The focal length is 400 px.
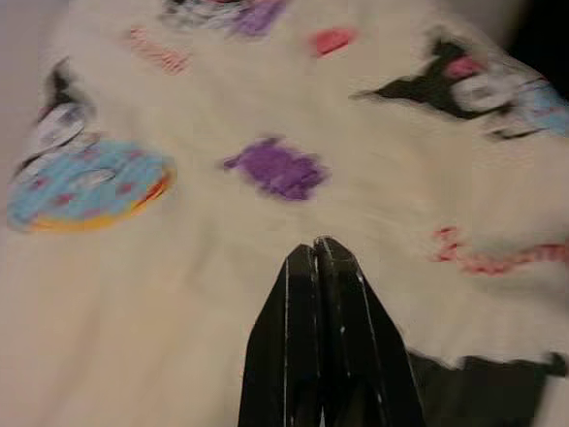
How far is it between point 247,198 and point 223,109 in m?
0.16

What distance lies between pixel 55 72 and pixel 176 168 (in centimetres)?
25.7

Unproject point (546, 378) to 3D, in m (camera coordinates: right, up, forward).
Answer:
(0.197, -0.125, 0.299)

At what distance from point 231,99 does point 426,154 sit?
260 mm

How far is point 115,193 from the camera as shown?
39.0 centimetres

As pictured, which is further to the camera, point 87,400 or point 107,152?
point 107,152

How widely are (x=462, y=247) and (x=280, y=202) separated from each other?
0.599ft

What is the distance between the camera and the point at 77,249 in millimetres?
342

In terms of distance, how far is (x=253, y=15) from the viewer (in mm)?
695

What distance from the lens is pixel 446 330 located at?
0.32 meters

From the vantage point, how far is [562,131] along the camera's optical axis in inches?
18.40

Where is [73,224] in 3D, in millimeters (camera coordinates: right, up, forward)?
(-186, -10, 354)

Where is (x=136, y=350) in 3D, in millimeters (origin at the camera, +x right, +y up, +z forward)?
(-111, -103, 301)

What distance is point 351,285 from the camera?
0.08 m

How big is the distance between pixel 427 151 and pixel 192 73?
1.096 ft

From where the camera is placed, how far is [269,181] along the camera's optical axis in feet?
1.43

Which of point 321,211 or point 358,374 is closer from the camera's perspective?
point 358,374

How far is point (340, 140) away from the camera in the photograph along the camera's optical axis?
492mm

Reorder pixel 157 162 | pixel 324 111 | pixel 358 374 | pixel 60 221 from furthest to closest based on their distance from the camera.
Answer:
1. pixel 324 111
2. pixel 157 162
3. pixel 60 221
4. pixel 358 374

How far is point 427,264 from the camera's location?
14.52 inches

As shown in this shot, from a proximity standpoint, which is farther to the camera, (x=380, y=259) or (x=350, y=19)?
(x=350, y=19)

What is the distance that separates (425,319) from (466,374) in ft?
0.16

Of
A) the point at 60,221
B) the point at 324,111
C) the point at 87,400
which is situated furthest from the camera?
the point at 324,111
